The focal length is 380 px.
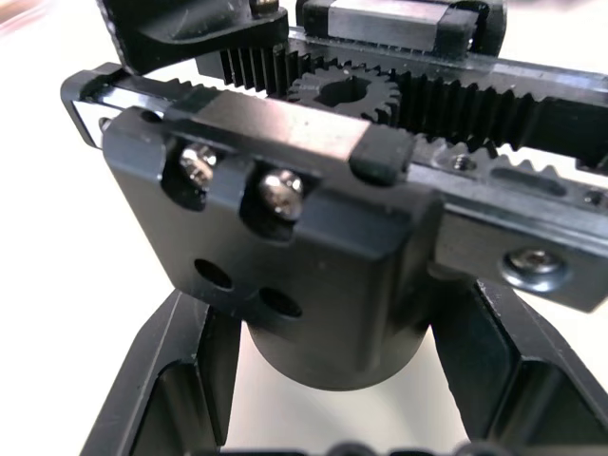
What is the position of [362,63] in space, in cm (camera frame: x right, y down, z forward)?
(1.1, -2.9, 6.4)

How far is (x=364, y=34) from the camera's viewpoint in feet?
0.22

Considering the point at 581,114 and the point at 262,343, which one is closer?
the point at 581,114

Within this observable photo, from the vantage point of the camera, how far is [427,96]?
0.206 ft

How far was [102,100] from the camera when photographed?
0.199ft

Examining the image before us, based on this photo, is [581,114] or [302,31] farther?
[302,31]

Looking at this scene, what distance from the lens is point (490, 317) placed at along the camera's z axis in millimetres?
64

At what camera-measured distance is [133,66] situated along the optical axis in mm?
65

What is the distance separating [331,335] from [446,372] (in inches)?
1.50

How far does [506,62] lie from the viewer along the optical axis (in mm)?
63

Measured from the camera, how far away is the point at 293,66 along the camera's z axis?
0.236ft

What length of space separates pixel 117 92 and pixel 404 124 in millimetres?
50

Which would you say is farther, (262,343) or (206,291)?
(262,343)

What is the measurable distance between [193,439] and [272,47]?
0.246 feet

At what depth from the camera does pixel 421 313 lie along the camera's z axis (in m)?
0.07

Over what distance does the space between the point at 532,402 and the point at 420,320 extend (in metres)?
0.02

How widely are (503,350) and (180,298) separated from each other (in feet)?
0.19

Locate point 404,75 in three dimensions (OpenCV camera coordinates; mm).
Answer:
(18, -26, 61)

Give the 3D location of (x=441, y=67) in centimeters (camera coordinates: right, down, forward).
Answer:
(2.4, -2.7, 6.2)

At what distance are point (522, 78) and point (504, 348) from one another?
0.04 metres

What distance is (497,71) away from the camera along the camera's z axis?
6.1 centimetres
